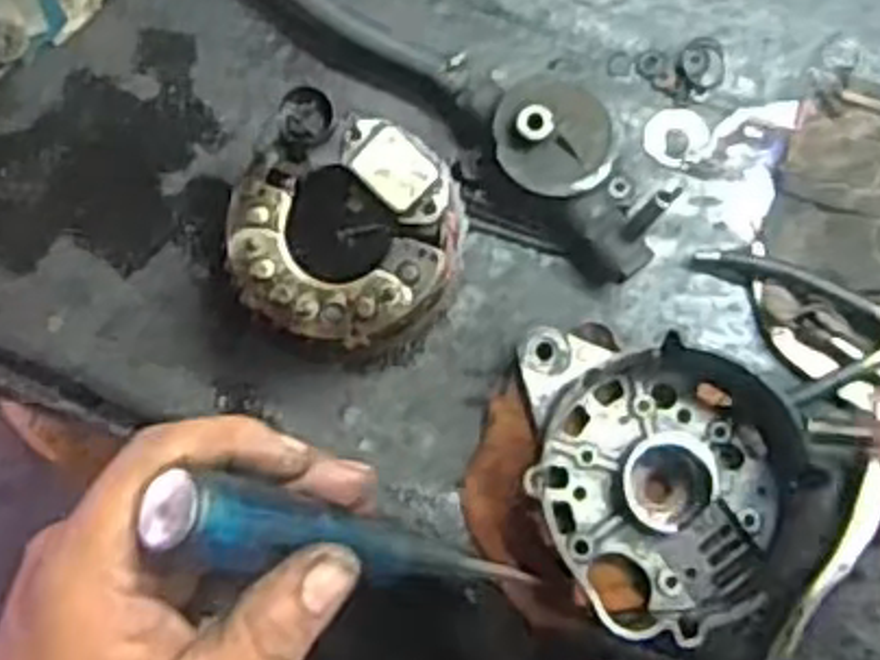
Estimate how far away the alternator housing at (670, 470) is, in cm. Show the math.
Edges: (670, 337), (672, 646)
Actual span ≈ 15.2 cm
Span in the image = √((672 - 670)² + (646 - 337)²) = 309 px
Focal length ≈ 1250 px
Depth = focal length × actual span / span in the image = 1250 × 15.2 / 309 = 61.5 cm
